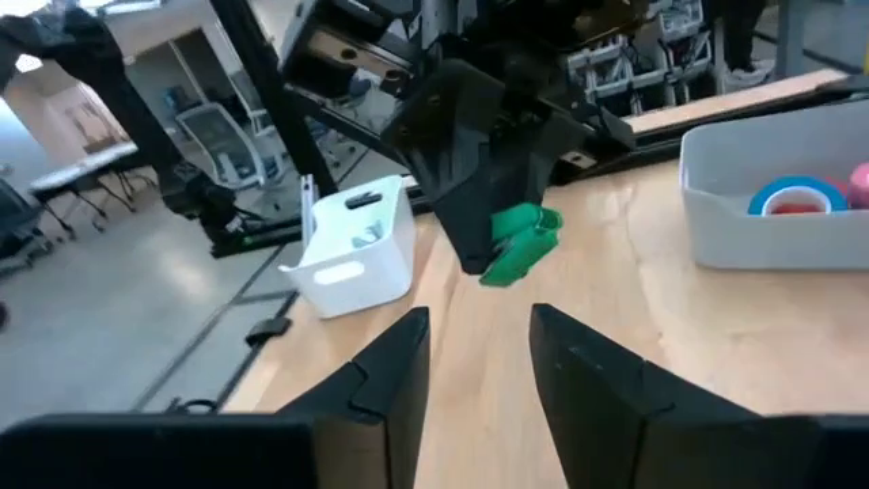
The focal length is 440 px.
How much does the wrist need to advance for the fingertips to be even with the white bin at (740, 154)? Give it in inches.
I'd say 13.3 inches.
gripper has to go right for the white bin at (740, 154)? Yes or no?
Yes
